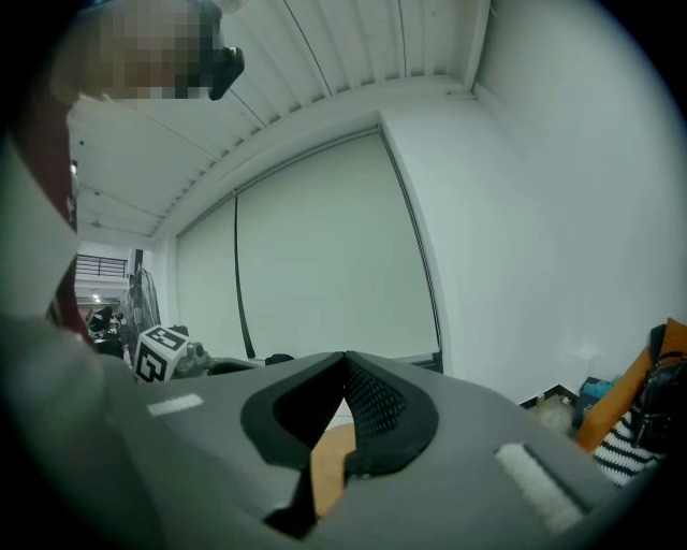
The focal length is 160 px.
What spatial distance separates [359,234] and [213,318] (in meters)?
1.914

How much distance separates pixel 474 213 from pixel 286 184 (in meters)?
1.543

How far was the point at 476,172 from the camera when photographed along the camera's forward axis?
0.770m

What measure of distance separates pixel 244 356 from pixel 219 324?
0.497 metres

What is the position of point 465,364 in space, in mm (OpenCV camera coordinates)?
(715, 541, 748)

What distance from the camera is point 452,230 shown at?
814 millimetres

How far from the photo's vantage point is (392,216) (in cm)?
109.9

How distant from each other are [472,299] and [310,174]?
155.7 centimetres

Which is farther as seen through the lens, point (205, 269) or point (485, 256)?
point (205, 269)

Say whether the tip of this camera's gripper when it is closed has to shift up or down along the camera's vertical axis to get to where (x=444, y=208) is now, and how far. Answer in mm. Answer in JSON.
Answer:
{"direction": "up", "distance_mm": 431}

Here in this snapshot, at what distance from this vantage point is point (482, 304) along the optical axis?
74.5 centimetres

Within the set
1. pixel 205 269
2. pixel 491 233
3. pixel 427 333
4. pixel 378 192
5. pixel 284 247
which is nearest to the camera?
pixel 491 233

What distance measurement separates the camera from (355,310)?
44.51 inches

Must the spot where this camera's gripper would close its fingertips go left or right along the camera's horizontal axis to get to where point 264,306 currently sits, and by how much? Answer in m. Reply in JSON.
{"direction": "left", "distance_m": 0.708}

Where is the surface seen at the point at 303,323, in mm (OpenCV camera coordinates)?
(-326, 406, 1239)

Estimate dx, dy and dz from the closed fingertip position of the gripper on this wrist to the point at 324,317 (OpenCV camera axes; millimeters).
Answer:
(-139, 282, 1085)

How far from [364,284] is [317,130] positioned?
137.2 centimetres

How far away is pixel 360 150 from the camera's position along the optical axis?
3.943 feet

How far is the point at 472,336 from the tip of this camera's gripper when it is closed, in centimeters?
103.1

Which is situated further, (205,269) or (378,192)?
(205,269)

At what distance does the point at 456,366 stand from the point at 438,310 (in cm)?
36.4

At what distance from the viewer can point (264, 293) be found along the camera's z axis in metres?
1.364

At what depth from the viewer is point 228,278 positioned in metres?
1.527

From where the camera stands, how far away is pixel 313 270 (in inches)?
48.70

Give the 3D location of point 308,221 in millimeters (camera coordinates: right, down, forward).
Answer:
(-291, -420, 1279)

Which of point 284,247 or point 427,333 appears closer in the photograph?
point 427,333

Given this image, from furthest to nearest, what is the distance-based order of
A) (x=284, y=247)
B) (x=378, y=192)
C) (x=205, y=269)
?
(x=205, y=269) > (x=284, y=247) > (x=378, y=192)
